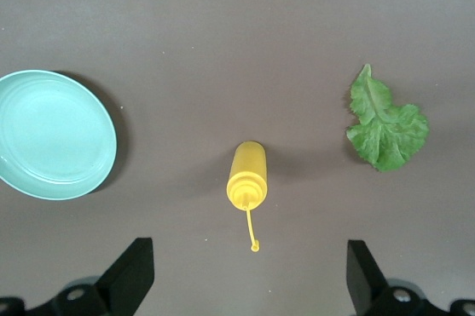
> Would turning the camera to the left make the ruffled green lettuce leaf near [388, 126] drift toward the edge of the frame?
Yes.
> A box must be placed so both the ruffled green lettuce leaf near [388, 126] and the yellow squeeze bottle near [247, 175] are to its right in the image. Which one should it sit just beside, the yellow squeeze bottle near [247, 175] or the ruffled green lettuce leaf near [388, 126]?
The yellow squeeze bottle.
